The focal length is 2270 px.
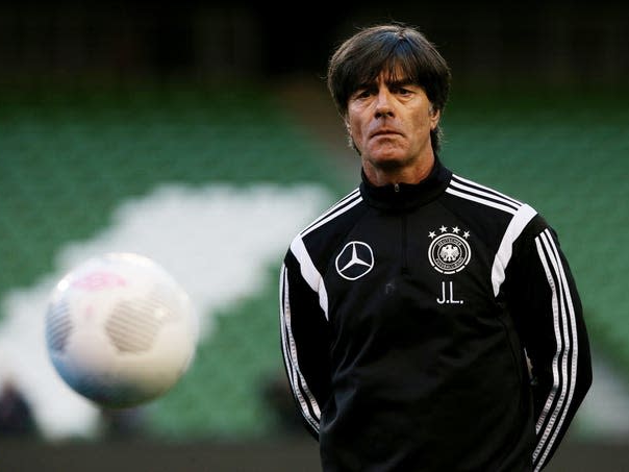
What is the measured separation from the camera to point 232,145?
21.9 meters

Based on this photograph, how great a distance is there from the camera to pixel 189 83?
23.6 m

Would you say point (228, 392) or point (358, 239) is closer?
point (358, 239)

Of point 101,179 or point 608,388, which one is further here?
point 101,179

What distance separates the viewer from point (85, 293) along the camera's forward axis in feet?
22.8

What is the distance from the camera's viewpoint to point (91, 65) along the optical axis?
78.0ft

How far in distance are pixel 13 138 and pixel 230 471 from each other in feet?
33.7

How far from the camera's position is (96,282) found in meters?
6.98

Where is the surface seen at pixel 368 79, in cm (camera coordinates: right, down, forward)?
(15, -43, 621)

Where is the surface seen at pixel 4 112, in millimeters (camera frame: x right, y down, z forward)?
(-3031, -1212, 22195)

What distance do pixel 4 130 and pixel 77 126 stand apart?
0.80 meters

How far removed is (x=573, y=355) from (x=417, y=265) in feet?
1.62

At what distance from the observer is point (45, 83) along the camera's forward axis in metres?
23.3

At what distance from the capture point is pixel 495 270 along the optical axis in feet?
19.3

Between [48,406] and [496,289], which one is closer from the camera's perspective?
[496,289]

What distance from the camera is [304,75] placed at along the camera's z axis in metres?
24.1

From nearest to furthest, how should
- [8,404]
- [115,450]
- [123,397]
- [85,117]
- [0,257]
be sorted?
1. [123,397]
2. [115,450]
3. [8,404]
4. [0,257]
5. [85,117]

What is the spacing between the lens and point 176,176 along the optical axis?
68.4ft

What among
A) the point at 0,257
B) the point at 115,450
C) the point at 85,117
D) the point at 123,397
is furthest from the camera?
the point at 85,117

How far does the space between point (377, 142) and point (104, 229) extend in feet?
44.4

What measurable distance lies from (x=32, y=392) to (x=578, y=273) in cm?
506

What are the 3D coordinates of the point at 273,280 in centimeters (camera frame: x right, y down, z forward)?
(-34, 37, 1884)

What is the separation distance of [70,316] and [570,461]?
5.31 meters
